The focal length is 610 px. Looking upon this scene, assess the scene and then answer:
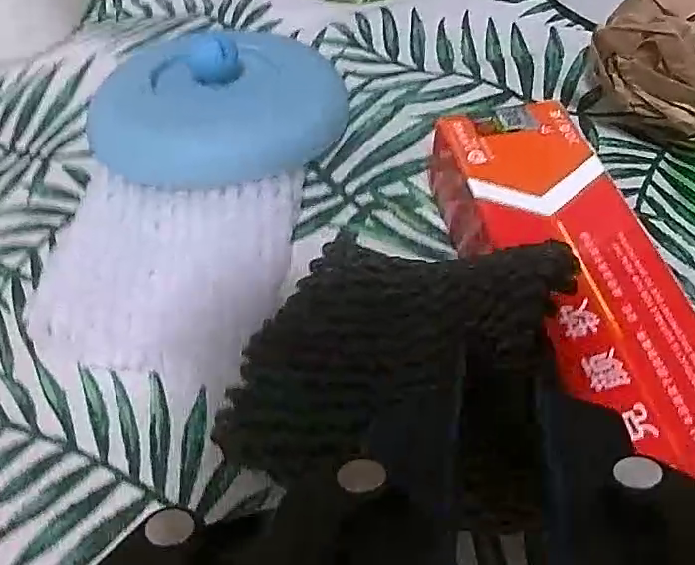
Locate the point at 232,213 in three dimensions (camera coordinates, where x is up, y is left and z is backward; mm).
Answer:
(19, 33, -172)

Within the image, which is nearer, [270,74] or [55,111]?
[270,74]

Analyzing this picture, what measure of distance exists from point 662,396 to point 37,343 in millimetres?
163

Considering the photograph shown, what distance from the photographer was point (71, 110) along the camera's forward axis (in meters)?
0.222

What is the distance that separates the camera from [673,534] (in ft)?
0.207

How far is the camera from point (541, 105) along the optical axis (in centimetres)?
16.7

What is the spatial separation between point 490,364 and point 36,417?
12.0cm

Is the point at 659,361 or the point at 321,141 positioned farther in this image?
the point at 321,141

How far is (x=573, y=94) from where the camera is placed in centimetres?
21.5

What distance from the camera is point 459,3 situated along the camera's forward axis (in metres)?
0.252

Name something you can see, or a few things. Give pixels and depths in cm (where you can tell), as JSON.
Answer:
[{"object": "black foam net", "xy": [395, 335]}, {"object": "red box", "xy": [594, 305], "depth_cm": 12.8}]

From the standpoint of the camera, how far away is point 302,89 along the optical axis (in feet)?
0.640

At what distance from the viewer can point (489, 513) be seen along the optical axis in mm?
111

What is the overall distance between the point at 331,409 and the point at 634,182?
13.1 centimetres

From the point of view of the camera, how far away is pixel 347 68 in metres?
0.229

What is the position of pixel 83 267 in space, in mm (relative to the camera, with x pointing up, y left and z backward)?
(2, 76, -164)

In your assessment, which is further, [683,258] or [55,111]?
[55,111]

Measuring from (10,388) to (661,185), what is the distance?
215 millimetres
